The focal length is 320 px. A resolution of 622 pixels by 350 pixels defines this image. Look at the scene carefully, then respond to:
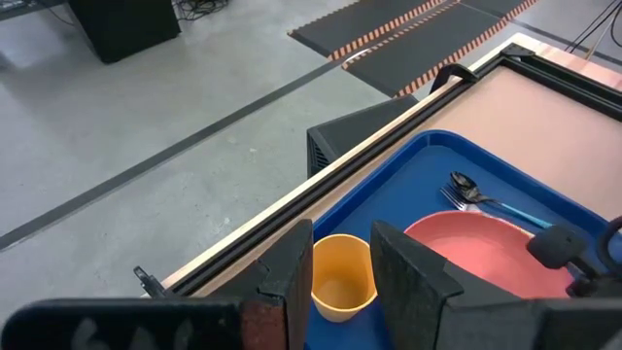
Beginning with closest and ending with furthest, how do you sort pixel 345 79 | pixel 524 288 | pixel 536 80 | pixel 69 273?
pixel 524 288, pixel 536 80, pixel 69 273, pixel 345 79

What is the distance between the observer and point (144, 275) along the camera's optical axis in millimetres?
463

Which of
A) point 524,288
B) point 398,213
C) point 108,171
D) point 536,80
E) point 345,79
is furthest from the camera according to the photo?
point 345,79

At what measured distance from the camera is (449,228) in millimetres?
471

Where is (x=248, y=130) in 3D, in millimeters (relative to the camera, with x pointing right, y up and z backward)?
(-425, 305, -2040)

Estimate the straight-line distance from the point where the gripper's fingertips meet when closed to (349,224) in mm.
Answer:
419

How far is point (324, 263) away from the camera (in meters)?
0.399

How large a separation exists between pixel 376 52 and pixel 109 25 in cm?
203.5

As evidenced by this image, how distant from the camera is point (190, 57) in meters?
2.609

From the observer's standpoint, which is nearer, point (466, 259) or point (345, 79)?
point (466, 259)

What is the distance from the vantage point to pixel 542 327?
0.036 m

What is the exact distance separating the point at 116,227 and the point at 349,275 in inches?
63.66

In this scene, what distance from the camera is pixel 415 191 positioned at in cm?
55.8

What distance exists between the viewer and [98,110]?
2228 millimetres

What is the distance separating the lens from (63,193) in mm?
1767

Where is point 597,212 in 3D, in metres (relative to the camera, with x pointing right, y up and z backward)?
(0.475, -0.058, -0.523)

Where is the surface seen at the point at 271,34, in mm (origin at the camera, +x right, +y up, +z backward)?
(-379, 1285, -2813)

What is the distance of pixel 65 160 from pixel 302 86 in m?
1.614

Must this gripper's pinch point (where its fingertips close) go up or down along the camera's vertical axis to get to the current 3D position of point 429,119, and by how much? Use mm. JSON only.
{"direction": "up", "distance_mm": 145}

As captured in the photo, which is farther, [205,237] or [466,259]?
[205,237]

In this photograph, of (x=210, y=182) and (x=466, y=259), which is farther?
(x=210, y=182)

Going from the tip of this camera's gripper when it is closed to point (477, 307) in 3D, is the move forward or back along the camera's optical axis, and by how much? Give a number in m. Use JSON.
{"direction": "back", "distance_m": 0.061}

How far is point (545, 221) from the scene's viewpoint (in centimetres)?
51.3

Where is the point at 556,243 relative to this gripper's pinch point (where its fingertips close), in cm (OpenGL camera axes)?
(26.4, -5.5, -24.3)

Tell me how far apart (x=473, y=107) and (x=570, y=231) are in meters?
0.403

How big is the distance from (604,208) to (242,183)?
1538mm

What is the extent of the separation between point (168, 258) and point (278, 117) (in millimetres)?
1100
